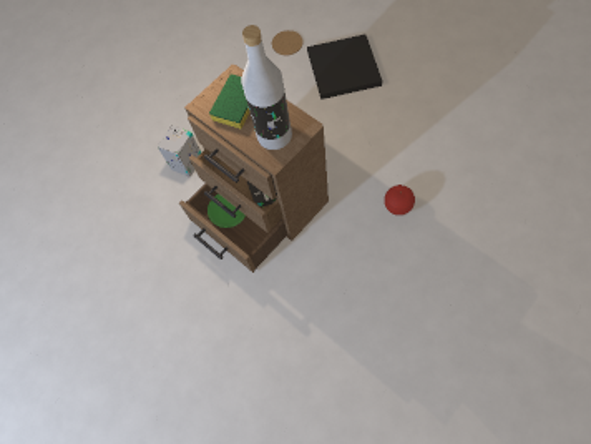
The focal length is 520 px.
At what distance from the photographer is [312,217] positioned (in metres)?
1.432

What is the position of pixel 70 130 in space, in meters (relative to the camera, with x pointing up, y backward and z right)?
(0.288, -1.640, -0.707)

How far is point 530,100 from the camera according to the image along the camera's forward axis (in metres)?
1.535

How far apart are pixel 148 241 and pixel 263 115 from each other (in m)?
0.633

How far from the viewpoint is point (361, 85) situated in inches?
62.24

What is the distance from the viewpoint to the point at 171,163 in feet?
4.914

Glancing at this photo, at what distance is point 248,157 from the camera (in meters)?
1.120

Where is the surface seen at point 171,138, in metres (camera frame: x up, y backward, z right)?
(0.231, -1.436, -0.342)

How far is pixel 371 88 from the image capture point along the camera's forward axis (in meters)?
1.603

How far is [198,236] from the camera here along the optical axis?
4.502 feet

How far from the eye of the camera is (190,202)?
138.8cm

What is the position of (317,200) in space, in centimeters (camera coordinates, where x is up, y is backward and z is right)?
(5.9, -138.2, 6.0)

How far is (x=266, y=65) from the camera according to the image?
2.986 ft

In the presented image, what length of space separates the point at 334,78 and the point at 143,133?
61.5cm

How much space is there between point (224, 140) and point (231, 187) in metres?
0.130
